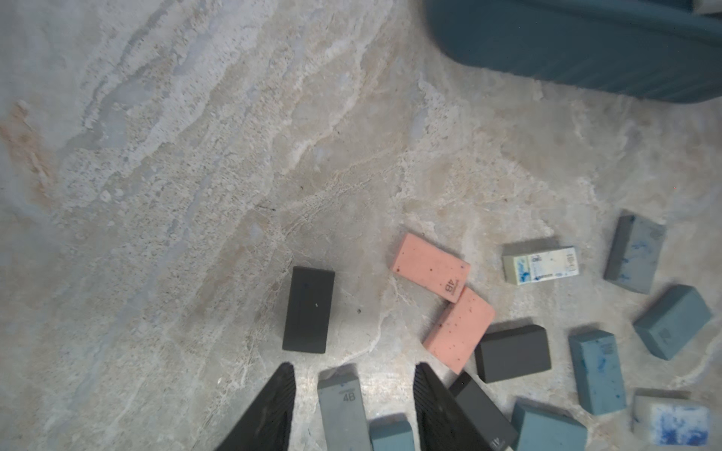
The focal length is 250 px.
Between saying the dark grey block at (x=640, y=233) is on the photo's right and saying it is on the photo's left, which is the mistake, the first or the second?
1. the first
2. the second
2. the second
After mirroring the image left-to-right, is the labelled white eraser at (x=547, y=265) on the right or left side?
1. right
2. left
2. left
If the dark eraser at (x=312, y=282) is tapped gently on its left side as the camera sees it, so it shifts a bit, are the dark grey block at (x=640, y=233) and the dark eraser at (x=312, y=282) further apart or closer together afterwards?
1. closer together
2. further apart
1. closer together
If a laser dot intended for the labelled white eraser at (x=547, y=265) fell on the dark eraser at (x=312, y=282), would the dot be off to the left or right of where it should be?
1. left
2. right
1. left
